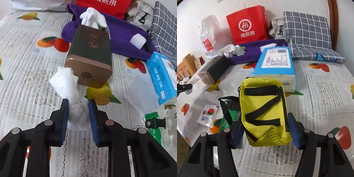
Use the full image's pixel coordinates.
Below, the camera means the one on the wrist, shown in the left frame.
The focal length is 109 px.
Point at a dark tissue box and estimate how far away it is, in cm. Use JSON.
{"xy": [90, 54], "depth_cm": 17.6}
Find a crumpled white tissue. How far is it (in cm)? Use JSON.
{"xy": [68, 88], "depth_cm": 13.6}
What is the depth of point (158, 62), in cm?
25.2
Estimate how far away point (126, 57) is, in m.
0.30
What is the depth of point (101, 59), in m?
0.17
